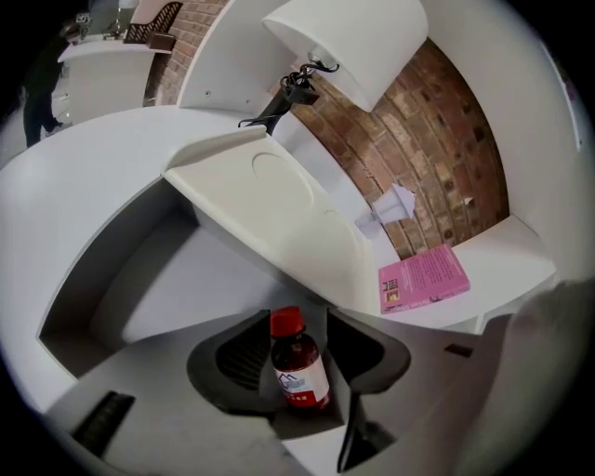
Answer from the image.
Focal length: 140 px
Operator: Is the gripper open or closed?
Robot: The gripper is partly closed, with its jaws around a small bottle.
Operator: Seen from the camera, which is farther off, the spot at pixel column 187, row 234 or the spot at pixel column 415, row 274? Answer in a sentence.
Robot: Measured from the camera, the farther of the spot at pixel column 187, row 234 and the spot at pixel column 415, row 274 is the spot at pixel column 415, row 274.
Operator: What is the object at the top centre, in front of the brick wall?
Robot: a white lampshade on a lamp
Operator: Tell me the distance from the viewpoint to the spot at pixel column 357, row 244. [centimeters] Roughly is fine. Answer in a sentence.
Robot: From the lens, the spot at pixel column 357, row 244 is about 19cm away.
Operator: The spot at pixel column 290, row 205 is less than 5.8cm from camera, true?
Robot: no
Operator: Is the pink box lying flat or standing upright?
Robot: lying flat
